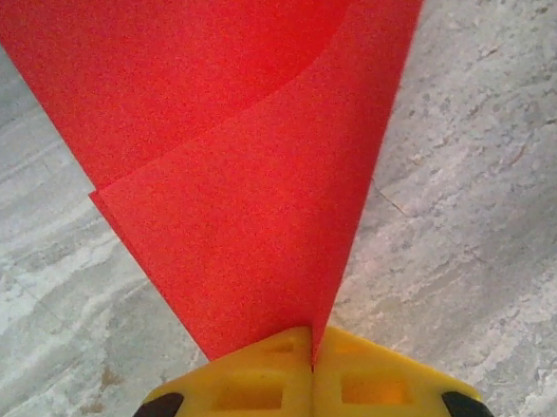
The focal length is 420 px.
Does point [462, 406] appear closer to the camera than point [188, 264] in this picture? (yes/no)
yes
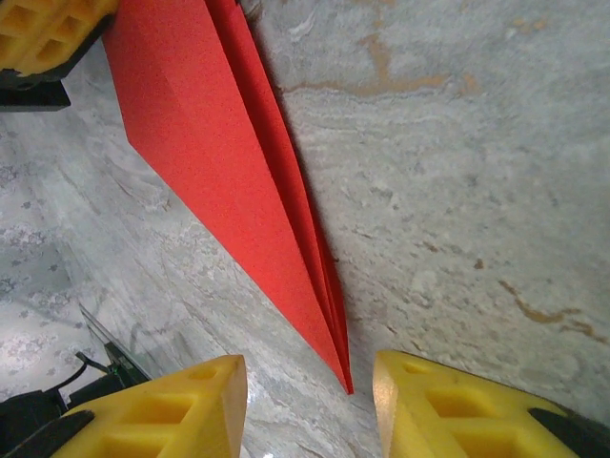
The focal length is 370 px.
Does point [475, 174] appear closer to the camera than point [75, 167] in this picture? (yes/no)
yes
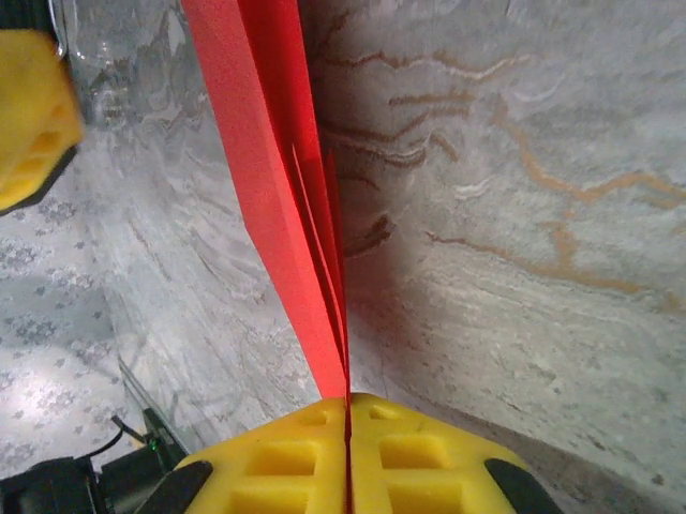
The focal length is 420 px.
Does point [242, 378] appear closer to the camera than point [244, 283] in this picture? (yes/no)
no
